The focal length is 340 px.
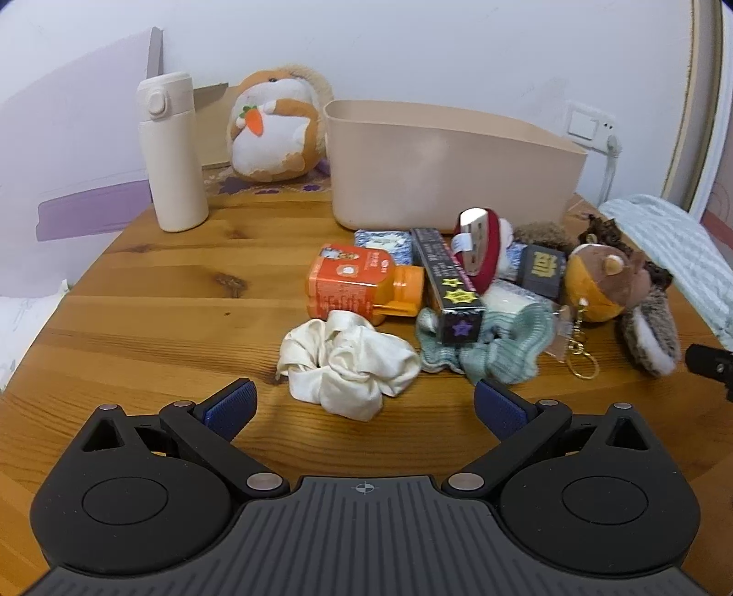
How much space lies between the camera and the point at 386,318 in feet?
0.816

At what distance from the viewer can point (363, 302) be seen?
226 millimetres

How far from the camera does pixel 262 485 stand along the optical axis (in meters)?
0.059

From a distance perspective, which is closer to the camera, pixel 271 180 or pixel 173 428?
pixel 173 428

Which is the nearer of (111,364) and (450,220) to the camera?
(111,364)

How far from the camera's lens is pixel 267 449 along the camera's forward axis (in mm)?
165

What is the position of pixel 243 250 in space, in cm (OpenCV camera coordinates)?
(-12.0, -5.0, 32.0)

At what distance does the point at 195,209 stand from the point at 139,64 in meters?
0.368

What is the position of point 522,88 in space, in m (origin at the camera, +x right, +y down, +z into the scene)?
(0.299, -0.403, 0.509)

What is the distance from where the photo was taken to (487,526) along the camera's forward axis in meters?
0.046

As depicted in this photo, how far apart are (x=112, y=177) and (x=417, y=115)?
1.800ft

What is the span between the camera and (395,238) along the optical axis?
0.306m

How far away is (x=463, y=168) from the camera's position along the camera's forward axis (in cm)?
29.4

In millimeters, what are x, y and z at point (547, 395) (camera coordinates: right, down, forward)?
(120, 63, 197)

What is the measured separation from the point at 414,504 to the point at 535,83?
2.334ft

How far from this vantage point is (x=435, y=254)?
0.822 ft

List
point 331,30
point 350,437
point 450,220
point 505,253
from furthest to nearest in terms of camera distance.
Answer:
1. point 331,30
2. point 450,220
3. point 505,253
4. point 350,437

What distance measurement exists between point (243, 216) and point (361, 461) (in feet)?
1.036

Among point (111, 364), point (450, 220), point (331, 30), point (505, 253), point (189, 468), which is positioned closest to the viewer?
point (189, 468)

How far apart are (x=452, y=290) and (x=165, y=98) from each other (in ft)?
1.034

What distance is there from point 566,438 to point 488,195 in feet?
0.932

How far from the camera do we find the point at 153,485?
0.170ft

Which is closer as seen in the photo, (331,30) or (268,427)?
(268,427)
